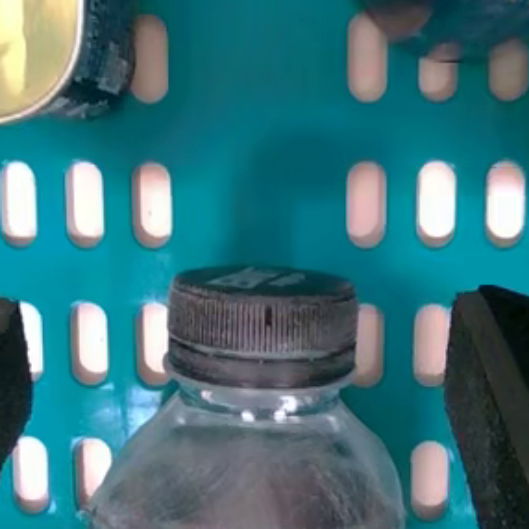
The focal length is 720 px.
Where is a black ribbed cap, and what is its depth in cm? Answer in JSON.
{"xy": [246, 328], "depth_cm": 13.6}
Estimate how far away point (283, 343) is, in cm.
13.5
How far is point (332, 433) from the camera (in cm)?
14.6
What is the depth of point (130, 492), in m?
0.14
